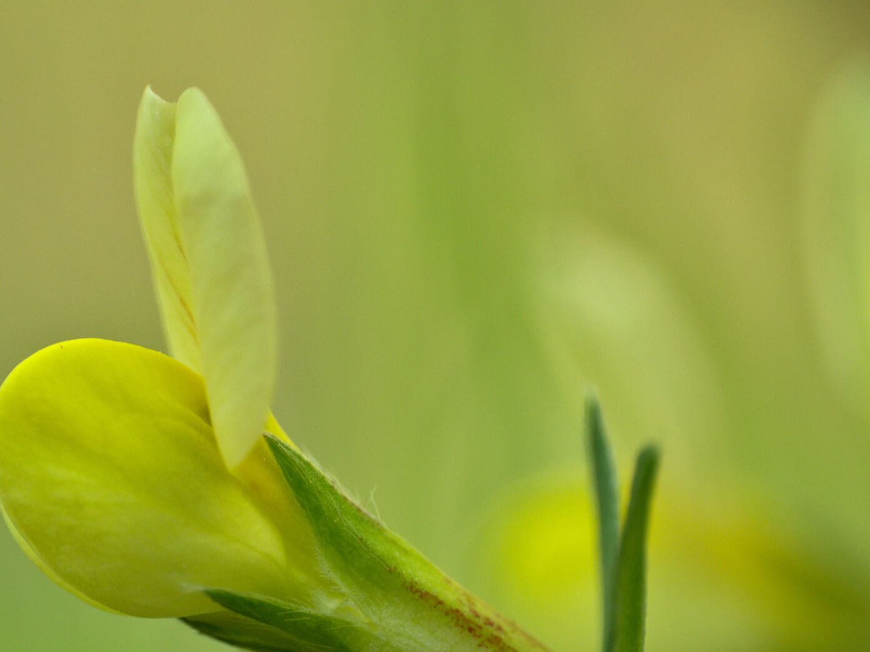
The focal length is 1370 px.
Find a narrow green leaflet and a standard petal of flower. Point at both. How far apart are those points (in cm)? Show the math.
Narrow green leaflet: at (625, 648), depth ≈ 4.6 cm
Standard petal of flower: at (226, 276), depth ≈ 4.4 cm
Gap in the image plane ≈ 1.8 cm
Depth gap = 4.6 - 4.4 = 0.2 cm
Straight-line distance = √(gap in the image plane² + depth gap²) = √(1.8² + 0.2²) = 1.8 cm
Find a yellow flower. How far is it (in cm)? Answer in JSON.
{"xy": [251, 499], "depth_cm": 5.2}
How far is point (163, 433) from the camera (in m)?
0.050
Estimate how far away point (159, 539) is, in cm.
5.0
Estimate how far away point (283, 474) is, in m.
0.051
